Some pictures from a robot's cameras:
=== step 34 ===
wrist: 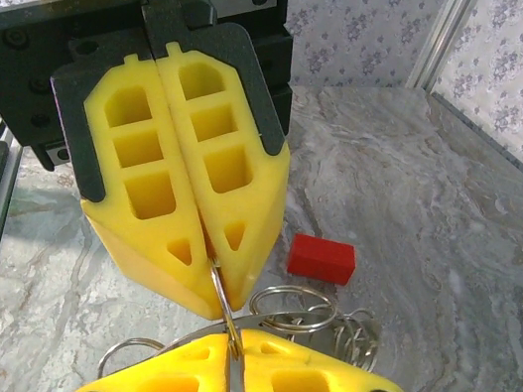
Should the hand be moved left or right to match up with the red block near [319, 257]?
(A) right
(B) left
(A)
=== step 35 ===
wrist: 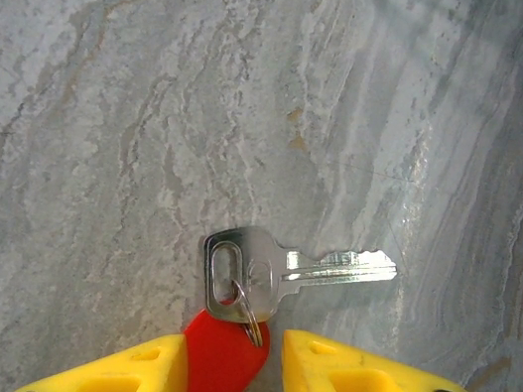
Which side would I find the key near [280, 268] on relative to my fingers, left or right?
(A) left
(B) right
(B)
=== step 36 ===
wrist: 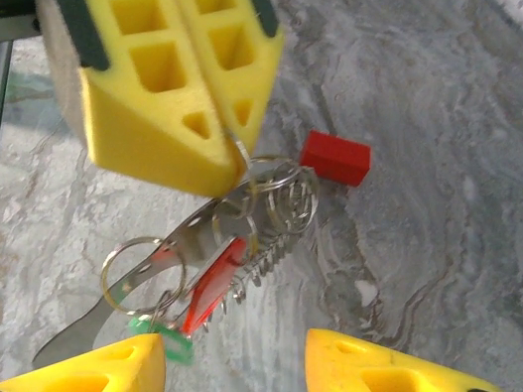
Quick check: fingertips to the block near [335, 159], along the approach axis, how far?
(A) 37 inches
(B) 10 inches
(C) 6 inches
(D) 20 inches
(B)
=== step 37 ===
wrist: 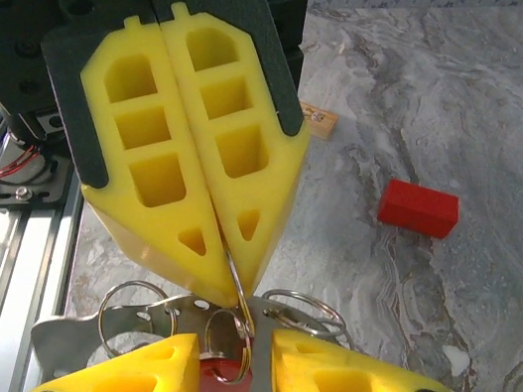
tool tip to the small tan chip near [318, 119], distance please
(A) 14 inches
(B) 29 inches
(A)
